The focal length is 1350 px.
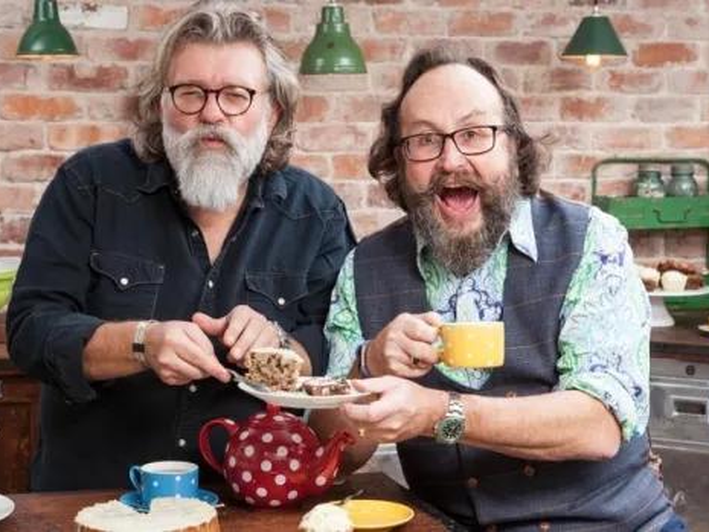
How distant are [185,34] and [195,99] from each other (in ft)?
0.42

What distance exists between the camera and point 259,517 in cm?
220

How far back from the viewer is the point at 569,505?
234 centimetres

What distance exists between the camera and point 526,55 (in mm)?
4803

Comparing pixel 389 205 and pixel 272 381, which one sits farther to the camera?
pixel 389 205

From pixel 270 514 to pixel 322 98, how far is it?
2595 mm

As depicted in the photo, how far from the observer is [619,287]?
238cm

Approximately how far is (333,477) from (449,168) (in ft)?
1.93

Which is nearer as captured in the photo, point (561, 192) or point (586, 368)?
point (586, 368)

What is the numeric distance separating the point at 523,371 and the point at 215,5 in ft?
2.99

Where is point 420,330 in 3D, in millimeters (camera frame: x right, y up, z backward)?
(110, -107, -2258)

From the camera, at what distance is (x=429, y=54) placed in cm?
255

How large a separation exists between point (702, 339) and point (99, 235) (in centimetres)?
226

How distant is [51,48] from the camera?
401 cm

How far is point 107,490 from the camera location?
7.75 ft

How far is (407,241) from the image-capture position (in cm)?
258

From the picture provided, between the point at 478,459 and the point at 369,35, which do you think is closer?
the point at 478,459

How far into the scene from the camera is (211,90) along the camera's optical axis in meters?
2.52

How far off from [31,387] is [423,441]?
1741mm

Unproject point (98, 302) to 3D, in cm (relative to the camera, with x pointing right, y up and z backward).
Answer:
(-49, -7, -257)

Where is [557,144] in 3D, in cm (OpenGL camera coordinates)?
(72, 44, -483)
